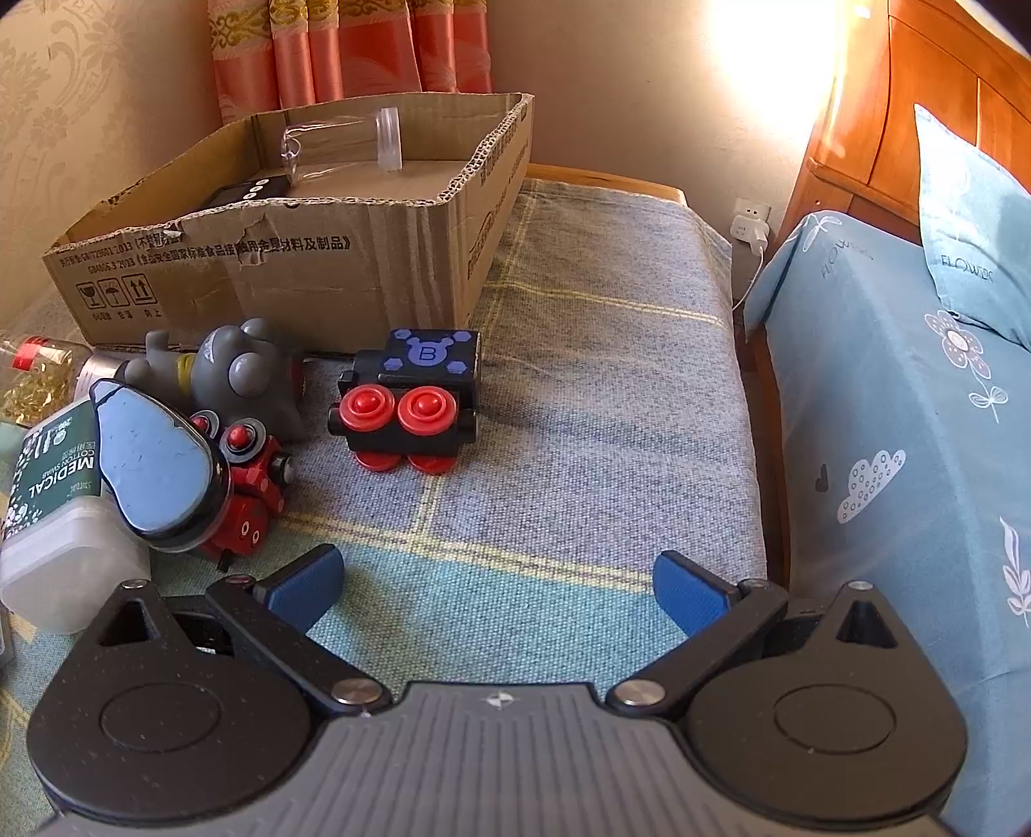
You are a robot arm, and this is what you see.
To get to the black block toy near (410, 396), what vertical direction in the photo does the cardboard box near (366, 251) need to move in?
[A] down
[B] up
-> [A] down
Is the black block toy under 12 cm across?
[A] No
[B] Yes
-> [B] Yes
